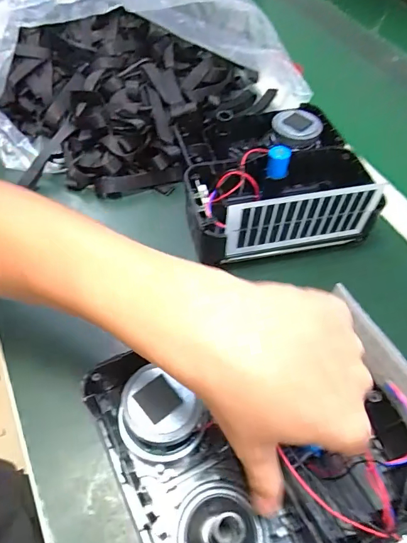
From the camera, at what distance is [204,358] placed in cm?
18.5

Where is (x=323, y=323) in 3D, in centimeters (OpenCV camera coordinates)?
(6.0, 2.6, 20.8)

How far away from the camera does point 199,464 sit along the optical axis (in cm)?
29.3

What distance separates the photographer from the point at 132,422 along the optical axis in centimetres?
27.1

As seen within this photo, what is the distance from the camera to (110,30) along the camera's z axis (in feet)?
2.016

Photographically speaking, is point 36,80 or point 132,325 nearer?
point 132,325

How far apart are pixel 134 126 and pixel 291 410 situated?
0.373 m

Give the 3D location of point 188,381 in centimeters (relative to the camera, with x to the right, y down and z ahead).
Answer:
(-0.7, 5.2, 19.4)

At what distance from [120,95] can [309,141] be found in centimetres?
23.9

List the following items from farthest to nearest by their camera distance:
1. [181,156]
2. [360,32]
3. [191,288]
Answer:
[360,32], [181,156], [191,288]

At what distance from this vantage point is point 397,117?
1061 mm

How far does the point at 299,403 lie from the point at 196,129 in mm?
367

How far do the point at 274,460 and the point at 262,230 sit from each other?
194 millimetres

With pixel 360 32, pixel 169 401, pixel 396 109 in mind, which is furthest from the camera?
pixel 396 109

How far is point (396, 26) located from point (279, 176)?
0.721 metres

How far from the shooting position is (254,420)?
0.200 metres

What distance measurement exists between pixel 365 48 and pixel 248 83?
1.663 ft

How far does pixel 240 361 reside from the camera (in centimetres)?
18.5

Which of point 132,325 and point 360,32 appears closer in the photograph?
point 132,325

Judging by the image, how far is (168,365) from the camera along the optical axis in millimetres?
194

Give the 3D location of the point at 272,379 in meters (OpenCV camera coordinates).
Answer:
(0.031, 0.049, 0.187)

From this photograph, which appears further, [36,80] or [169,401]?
[36,80]

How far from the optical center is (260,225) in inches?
14.01
